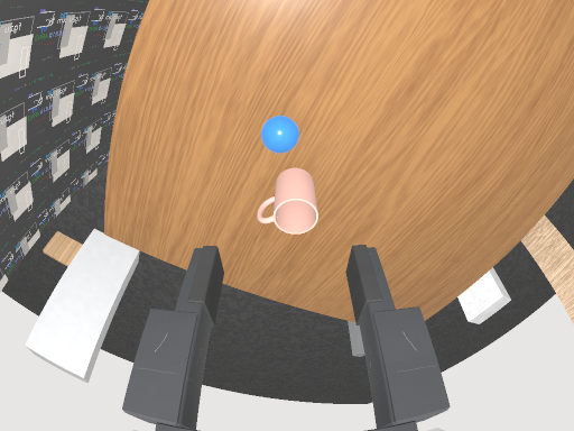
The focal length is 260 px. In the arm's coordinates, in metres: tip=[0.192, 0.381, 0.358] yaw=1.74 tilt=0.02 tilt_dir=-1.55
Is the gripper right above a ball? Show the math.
Ball: pixel (279, 134)
Going straight down, the gripper lands at: (287, 109)
Error right in the picture ≈ -0.011 m
Error up in the picture ≈ -0.021 m
Picture right, in the arm's axes = (cos(yaw), sin(yaw)) = (cos(1.74), sin(1.74)) = (-0.168, 0.986)
Picture up, in the arm's axes = (-sin(yaw), cos(yaw)) = (-0.986, -0.168)
Move = error right * picture right + error up * picture up = -0.011 * (-0.168, 0.986) + (-0.021) * (-0.986, -0.168) = (0.023, -0.007) m
Goal = tip + move = (0.192, 0.381) + (0.023, -0.007) = (0.215, 0.374) m
Distance to move = sqrt(0.023^2 + (-0.007)^2) = 0.024 m
Lined up (within 0.02 m)? 0.024 >= 0.02, so no
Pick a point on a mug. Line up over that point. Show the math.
Mug: pixel (293, 211)
Going straight down, the gripper lands at: (287, 109)
Error right in the picture ≈ 0.010 m
Error up in the picture ≈ -0.171 m
Picture right, in the arm's axes = (cos(yaw), sin(yaw)) = (cos(1.74), sin(1.74)) = (-0.168, 0.986)
Picture up, in the arm's axes = (-sin(yaw), cos(yaw)) = (-0.986, -0.168)
Move = error right * picture right + error up * picture up = 0.010 * (-0.168, 0.986) + (-0.171) * (-0.986, -0.168) = (0.167, 0.039) m
Goal = tip + move = (0.192, 0.381) + (0.167, 0.039) = (0.359, 0.420) m
Distance to move = sqrt(0.167^2 + 0.039^2) = 0.171 m
Lined up before the move (within 0.02 m)? 0.171 >= 0.02, so no
